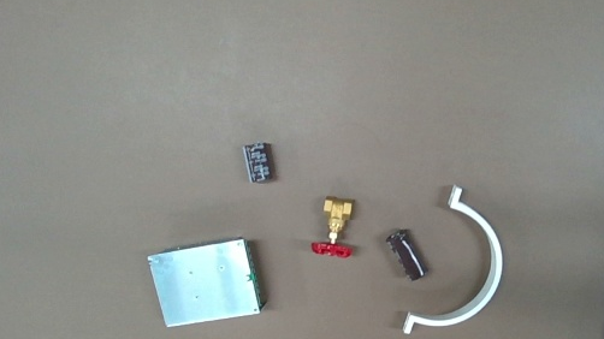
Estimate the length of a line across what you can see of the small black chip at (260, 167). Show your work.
True span ≈ 5.0 cm
Edges: (256, 143), (263, 183)
Span in the image = sqrt((263 - 256)^2 + (183 - 143)^2) = 41 px
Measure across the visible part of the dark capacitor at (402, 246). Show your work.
True span ≈ 6.8 cm
Edges: (394, 230), (418, 278)
Span in the image = sqrt((418 - 394)^2 + (278 - 230)^2) = 54 px
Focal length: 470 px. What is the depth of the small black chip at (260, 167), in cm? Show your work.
Distance from the camera = focal length * true span / span in the image = 470 * 5.0 / 41 = 57.3 cm
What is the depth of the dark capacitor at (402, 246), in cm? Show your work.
Distance from the camera = focal length * true span / span in the image = 470 * 6.8 / 54 = 59.2 cm
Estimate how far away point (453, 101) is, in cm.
56.9
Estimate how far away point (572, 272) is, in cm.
59.7
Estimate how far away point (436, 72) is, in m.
0.564
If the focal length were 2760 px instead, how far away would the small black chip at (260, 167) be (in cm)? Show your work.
Distance from the camera = focal length * true span / span in the image = 2760 * 5.0 / 41 = 336.6 cm
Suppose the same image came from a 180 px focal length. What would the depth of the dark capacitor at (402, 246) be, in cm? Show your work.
Distance from the camera = focal length * true span / span in the image = 180 * 6.8 / 54 = 22.7 cm
